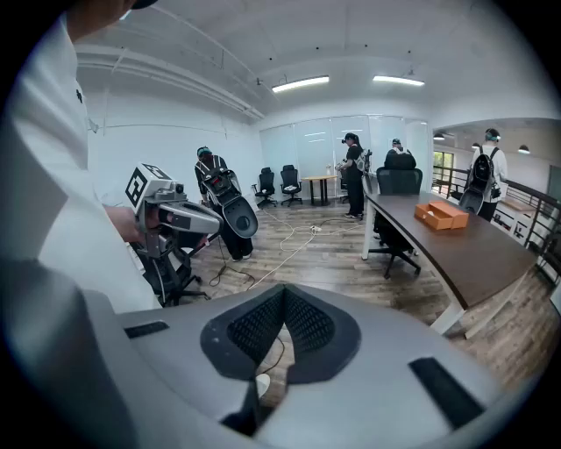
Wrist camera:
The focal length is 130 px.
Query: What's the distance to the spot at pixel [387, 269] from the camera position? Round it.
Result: 1.1 m.
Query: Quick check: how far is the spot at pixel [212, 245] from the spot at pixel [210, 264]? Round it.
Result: 0.6 m.
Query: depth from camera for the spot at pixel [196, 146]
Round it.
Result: 2.0 m.
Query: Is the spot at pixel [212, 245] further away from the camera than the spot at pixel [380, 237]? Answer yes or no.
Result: Yes.
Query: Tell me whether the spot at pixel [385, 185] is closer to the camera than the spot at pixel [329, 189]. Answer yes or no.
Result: Yes.
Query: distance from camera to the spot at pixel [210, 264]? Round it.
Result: 1.7 m.
